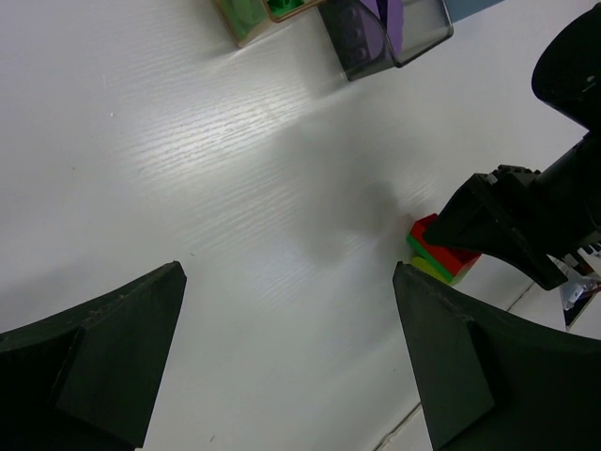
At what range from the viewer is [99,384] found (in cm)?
8.9

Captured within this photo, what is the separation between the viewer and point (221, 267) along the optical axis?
289 millimetres

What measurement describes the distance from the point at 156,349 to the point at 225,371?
190 mm

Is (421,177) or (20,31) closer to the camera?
(20,31)

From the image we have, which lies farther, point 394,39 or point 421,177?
point 421,177

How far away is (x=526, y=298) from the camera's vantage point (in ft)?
1.731

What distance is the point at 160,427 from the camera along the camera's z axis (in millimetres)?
273

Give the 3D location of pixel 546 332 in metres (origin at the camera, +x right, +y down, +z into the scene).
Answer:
(0.052, 0.023, 0.079)

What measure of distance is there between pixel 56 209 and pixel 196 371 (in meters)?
0.153

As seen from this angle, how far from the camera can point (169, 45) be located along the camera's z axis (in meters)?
0.257

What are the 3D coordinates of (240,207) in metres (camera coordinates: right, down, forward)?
(-0.050, -0.015, 0.294)

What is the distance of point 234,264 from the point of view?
11.58 inches

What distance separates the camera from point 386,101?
1.200 feet

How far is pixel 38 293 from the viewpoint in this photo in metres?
0.228

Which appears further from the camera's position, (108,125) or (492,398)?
(108,125)

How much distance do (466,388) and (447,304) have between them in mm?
21

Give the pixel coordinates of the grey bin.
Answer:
(390, 32)

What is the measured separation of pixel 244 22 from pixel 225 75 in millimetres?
41
